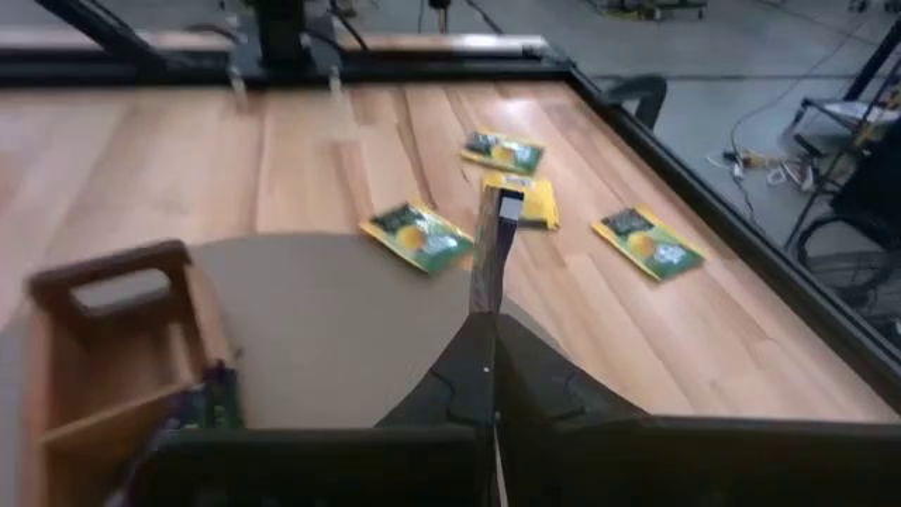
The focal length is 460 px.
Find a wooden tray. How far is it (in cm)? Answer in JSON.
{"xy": [127, 342], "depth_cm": 25.6}
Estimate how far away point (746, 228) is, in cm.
38.7
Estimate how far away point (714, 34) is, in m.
3.85
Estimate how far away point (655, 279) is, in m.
0.35
